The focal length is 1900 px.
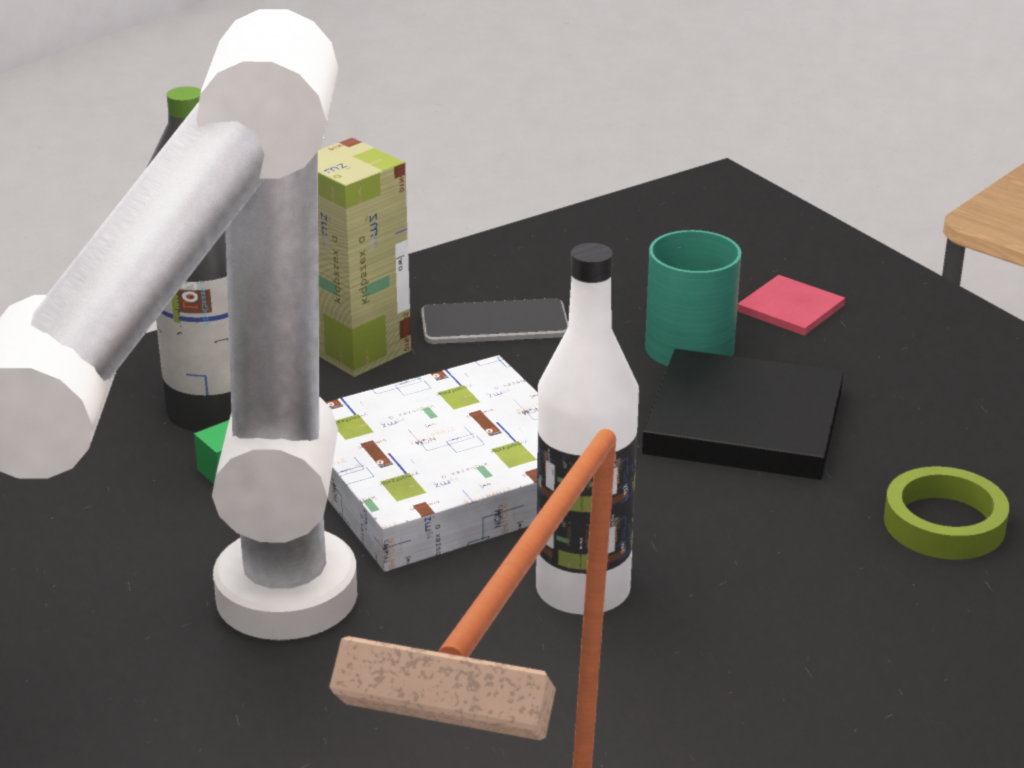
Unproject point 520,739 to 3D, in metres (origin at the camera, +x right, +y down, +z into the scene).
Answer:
(0.006, 0.257, 1.375)

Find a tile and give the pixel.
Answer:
[791, 304]

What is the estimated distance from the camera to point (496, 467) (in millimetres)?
1595

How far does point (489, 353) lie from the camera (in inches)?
72.49

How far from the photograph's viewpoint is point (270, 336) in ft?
4.429

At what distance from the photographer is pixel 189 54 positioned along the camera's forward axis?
178.31 inches

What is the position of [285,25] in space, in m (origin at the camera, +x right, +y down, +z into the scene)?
(-0.153, -0.242, 1.283)

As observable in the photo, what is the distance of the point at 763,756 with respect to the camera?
1360mm

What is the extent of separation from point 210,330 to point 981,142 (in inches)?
109.96

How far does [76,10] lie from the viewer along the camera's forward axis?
4.537 metres

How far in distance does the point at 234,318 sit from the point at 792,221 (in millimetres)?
895

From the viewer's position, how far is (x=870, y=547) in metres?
1.574

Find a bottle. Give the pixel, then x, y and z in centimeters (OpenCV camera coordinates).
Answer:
(568, 423), at (4.2, 2.9, 140.8)

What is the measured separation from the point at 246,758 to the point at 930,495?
25.10 inches

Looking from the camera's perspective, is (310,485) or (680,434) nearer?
(310,485)

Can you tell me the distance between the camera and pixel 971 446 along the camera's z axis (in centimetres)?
170.3

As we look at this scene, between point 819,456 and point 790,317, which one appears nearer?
point 819,456

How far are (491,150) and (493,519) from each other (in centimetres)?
256.6

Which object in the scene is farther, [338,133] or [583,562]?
[338,133]
